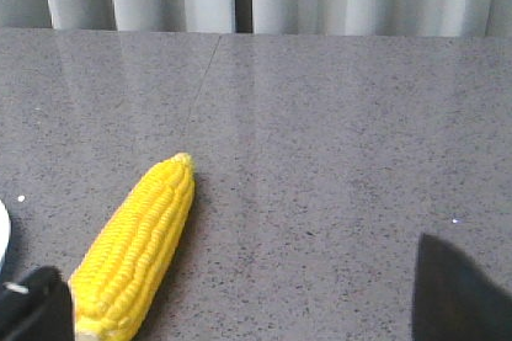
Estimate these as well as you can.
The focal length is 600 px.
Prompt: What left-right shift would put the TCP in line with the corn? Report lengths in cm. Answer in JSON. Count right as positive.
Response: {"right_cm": -7.3}

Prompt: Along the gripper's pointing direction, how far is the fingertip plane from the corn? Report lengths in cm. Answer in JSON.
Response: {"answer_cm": 19.7}

